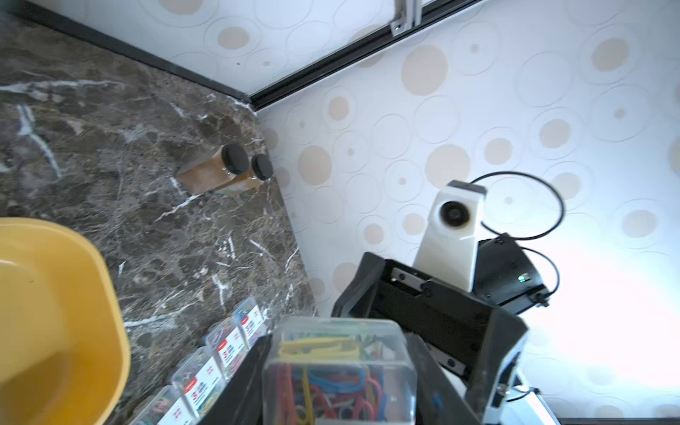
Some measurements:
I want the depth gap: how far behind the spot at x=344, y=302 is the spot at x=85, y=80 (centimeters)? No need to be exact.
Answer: around 13 centimeters
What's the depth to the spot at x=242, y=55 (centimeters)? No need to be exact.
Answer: around 50 centimeters
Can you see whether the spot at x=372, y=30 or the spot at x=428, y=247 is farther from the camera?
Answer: the spot at x=372, y=30
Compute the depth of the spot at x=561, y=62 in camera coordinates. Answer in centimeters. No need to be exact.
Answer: around 50 centimeters
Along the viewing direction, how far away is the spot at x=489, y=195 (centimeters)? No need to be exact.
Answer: around 58 centimeters
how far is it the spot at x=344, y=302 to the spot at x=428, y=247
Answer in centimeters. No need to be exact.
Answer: around 9 centimeters
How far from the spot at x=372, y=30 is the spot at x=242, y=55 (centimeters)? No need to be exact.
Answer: around 30 centimeters
